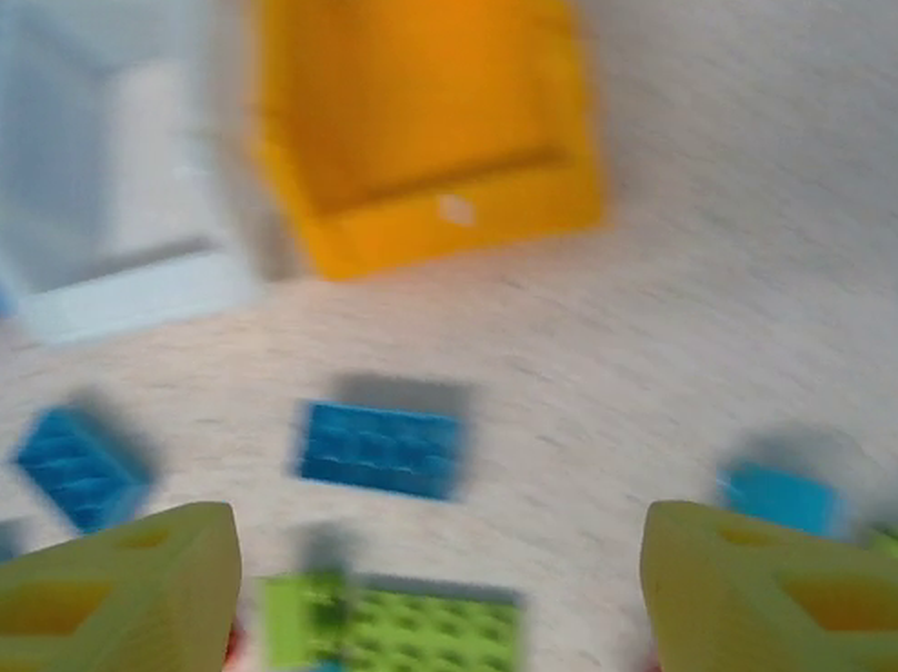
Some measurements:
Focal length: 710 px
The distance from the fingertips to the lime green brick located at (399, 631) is 0.194 metres.
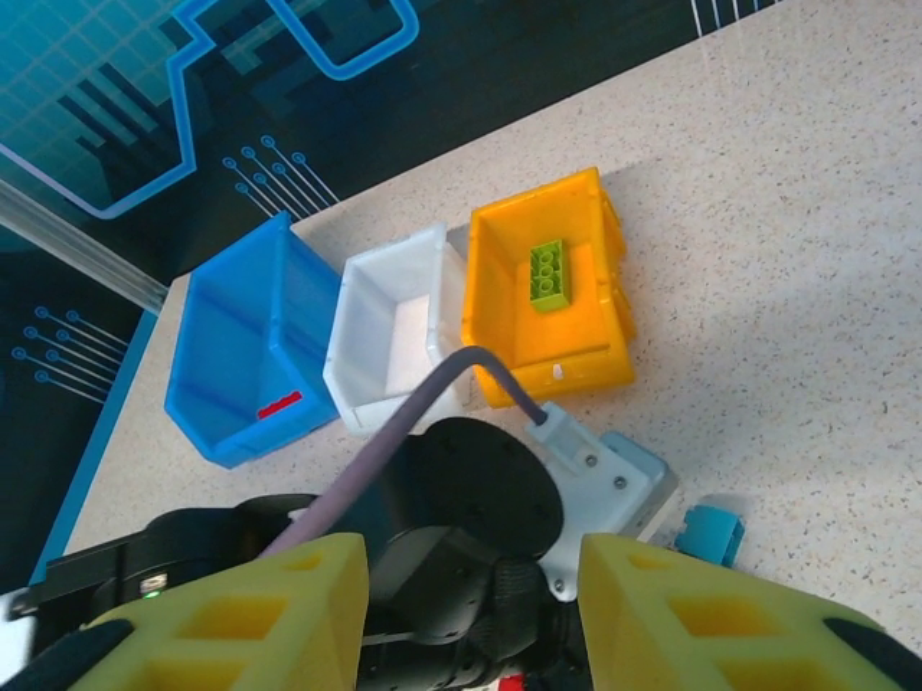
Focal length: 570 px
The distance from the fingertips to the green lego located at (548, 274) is 0.447 metres.
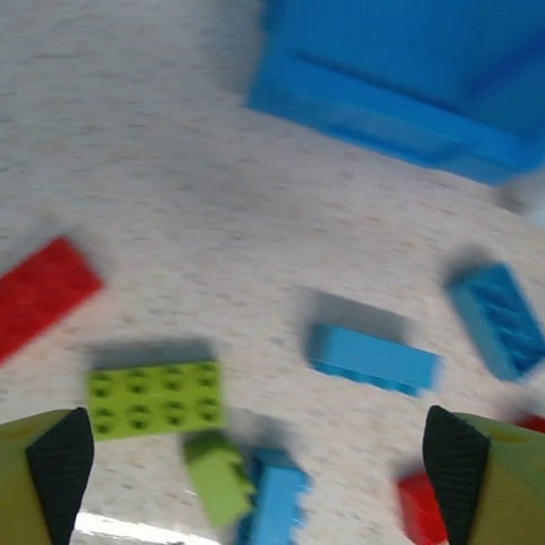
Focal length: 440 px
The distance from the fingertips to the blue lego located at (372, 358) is 0.140 metres.
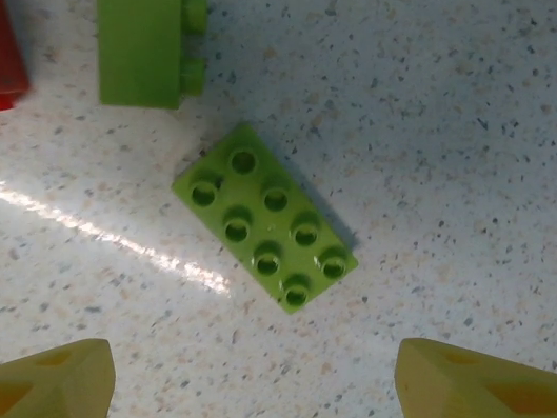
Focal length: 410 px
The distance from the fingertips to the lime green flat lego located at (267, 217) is 0.052 metres.
